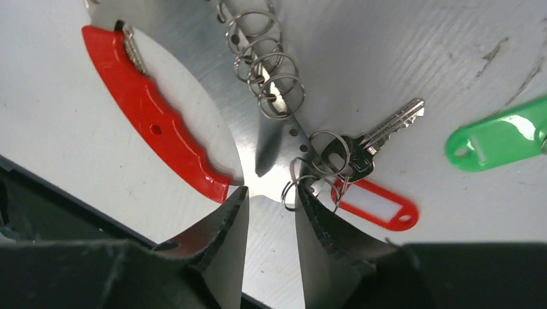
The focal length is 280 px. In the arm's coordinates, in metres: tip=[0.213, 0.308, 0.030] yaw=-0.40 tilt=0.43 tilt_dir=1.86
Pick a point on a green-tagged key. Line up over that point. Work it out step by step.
Green-tagged key: at (500, 141)
Where the gripper would land: (277, 177)
Gap right in the image: about 0.097 m
Gap up in the image: about 0.038 m
Image right, in the arm's axes = (cos(yaw), sin(yaw)) = (cos(-0.40), sin(-0.40)) = (0.921, -0.389)
Image up, in the arm's axes = (-sin(yaw), cos(yaw)) = (0.389, 0.921)
Move = gap right * image right + gap up * image up = 0.097 * (0.921, -0.389) + 0.038 * (0.389, 0.921) = (0.104, -0.003) m
Goal = tip + move = (0.213, 0.308) + (0.104, -0.003) = (0.317, 0.305) m
Distance to move = sqrt(0.104^2 + (-0.003)^2) = 0.104 m
Lined up already (within 0.02 m)? 0.104 >= 0.02, so no
